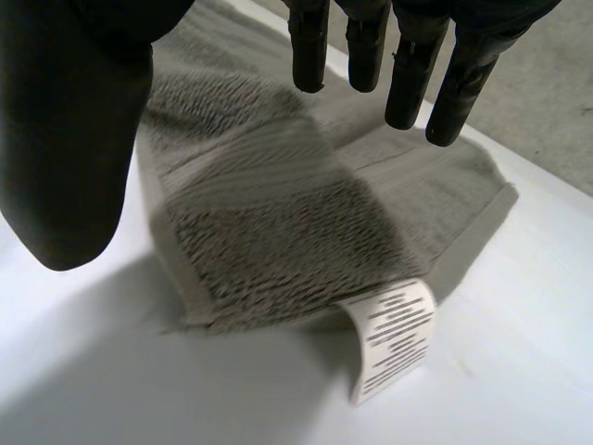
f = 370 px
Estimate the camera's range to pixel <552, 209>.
42.5 cm, roughly.

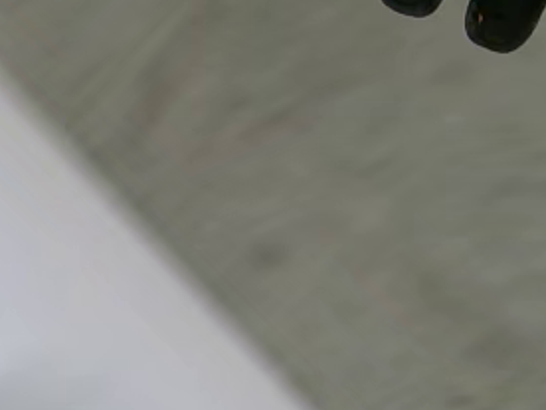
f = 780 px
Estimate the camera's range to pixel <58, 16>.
72.7 cm, roughly.

